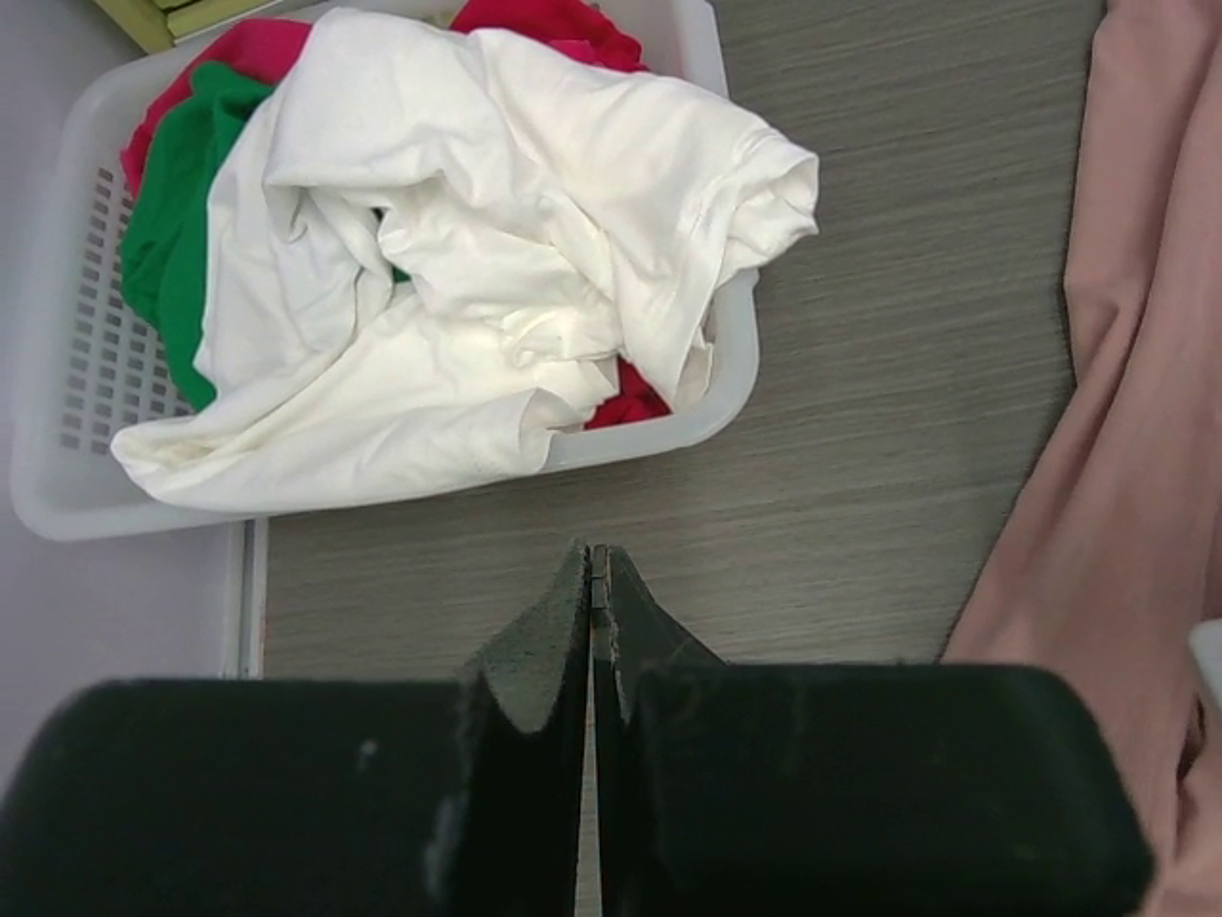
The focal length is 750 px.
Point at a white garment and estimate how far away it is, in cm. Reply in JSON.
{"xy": [566, 209], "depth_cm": 29.2}
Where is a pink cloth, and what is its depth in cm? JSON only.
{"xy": [1100, 574], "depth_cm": 33.0}
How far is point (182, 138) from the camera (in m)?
0.363
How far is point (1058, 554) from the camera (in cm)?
33.6
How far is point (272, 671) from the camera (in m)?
0.405
